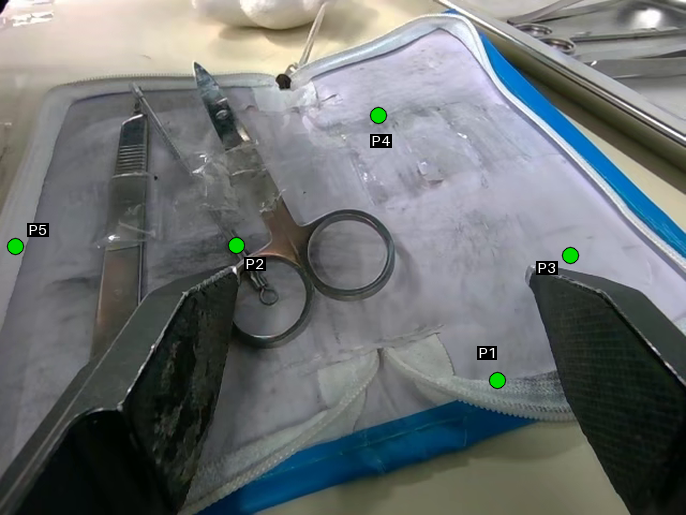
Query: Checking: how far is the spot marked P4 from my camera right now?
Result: 151 millimetres
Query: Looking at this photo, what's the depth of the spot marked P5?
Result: 106 millimetres
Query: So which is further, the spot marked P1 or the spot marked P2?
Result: The spot marked P2
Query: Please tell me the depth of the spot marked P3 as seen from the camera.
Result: 108 millimetres
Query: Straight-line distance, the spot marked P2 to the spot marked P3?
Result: 88 millimetres
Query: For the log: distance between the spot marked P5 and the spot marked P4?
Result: 116 millimetres
